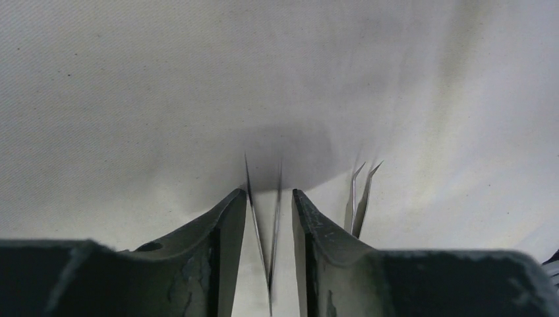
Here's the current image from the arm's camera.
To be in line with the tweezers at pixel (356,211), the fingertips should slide 2.2 inches to the right.
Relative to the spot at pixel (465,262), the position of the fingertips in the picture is higher.
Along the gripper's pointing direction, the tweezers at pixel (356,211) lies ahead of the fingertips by 0.3 inches.
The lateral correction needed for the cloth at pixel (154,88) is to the left.
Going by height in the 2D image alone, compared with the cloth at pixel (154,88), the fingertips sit lower.
